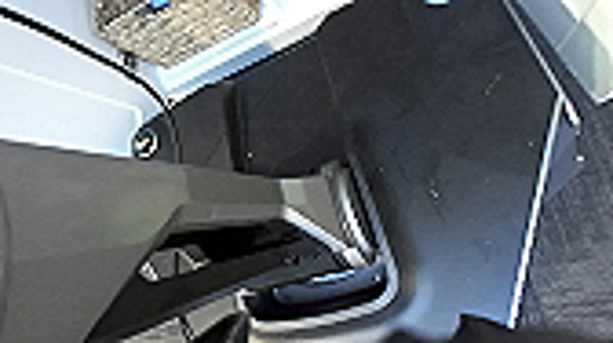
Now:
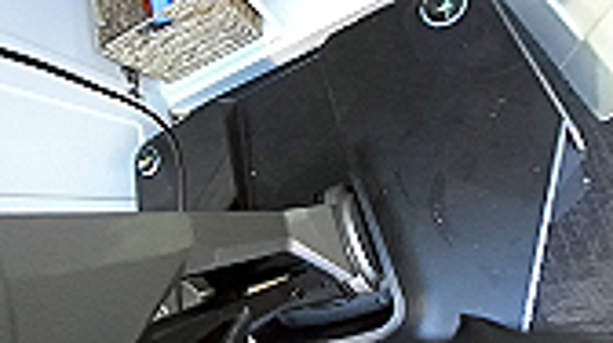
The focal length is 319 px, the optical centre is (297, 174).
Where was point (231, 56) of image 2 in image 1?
[228, 41]
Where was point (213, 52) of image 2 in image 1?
[209, 38]
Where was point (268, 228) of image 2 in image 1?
[263, 192]
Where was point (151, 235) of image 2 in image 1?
[146, 179]
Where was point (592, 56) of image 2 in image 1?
[589, 37]
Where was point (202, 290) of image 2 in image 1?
[198, 260]
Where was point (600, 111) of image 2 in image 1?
[596, 93]
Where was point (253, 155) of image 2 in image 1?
[250, 136]
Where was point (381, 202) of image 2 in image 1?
[377, 180]
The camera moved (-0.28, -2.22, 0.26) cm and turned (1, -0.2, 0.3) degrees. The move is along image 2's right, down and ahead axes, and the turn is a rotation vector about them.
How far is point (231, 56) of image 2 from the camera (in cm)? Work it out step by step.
In image 1: (228, 41)
Lens distortion: small
With the camera's turn undone = (228, 41) rotated by (-1, 0.2, -0.3) degrees = (229, 48)
Shift in y = 48 − 56 = -8 px, too small to triangulate
Estimated depth ≈ 78.8 cm
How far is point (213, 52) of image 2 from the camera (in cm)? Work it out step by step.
In image 1: (209, 38)
Lens distortion: small
With the camera's turn undone = (209, 38) rotated by (-1, 0.2, -0.3) degrees = (210, 45)
Shift in y = 45 − 52 = -7 px, too small to triangulate
Estimated depth ≈ 76.3 cm
